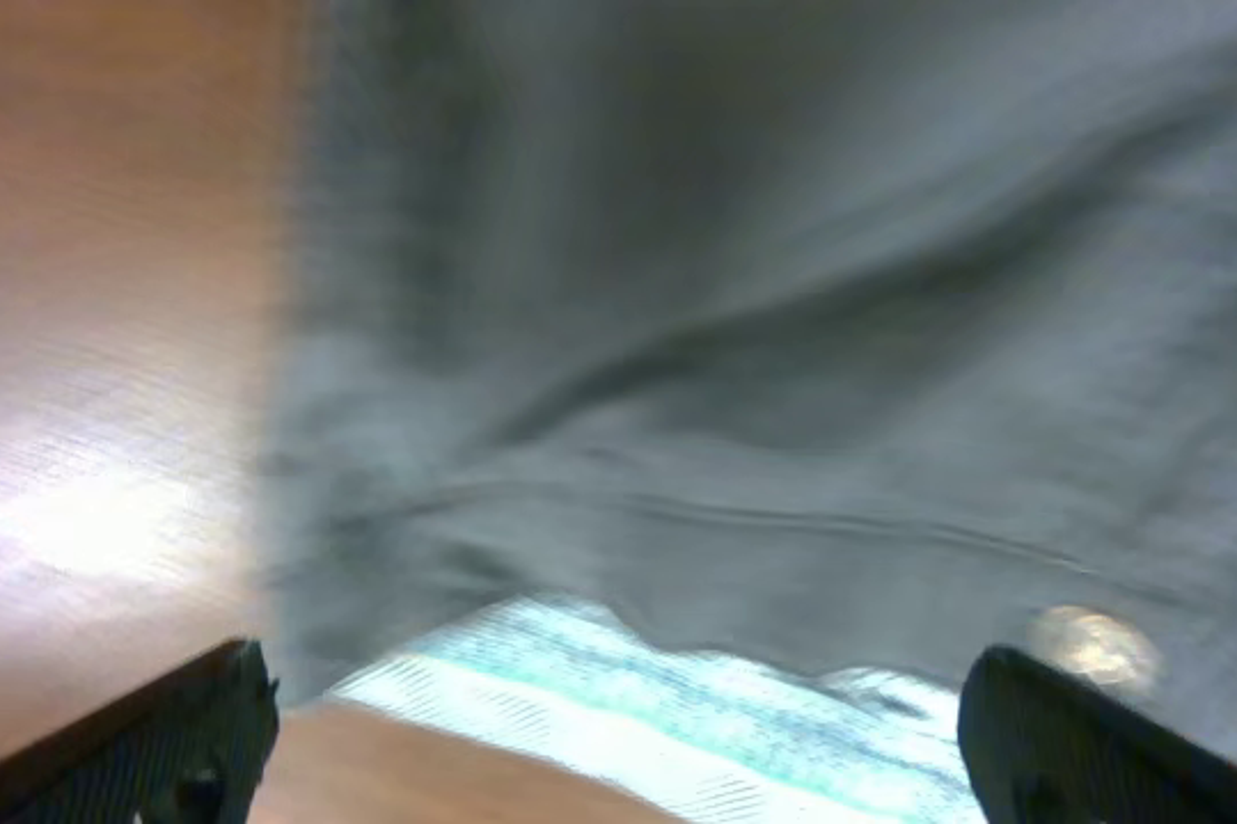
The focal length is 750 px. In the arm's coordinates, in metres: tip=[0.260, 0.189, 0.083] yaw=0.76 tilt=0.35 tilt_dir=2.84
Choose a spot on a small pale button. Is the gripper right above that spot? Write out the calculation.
Small pale button: at (1093, 644)
Spot straight below the gripper: (683, 501)
Offset right in the picture ≈ 0.098 m
Offset up in the picture ≈ -0.029 m
Picture right, in the arm's axes = (cos(yaw), sin(yaw)) = (cos(0.76), sin(0.76)) = (0.725, 0.689)
Picture up, in the arm's axes = (-sin(yaw), cos(yaw)) = (-0.689, 0.725)
Move = offset right * picture right + offset up * picture up = 0.098 * (0.725, 0.689) + (-0.029) * (-0.689, 0.725) = (0.091, 0.046) m
Target = tip + move = (0.260, 0.189) + (0.091, 0.046) = (0.351, 0.235) m
Distance to move = sqrt(0.091^2 + 0.046^2) = 0.102 m
Lined up (within 0.02 m)? 0.102 >= 0.02, so no
